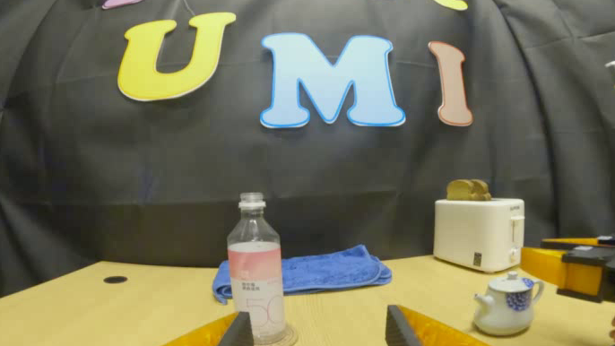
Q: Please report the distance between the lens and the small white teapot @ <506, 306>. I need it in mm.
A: 247 mm
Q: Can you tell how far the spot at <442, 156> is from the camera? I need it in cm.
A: 75.4 cm
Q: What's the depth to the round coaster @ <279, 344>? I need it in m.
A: 0.298 m
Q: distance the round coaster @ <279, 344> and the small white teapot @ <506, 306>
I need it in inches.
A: 11.4 in
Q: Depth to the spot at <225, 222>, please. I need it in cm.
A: 67.9 cm
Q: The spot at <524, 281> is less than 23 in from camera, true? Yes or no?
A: yes
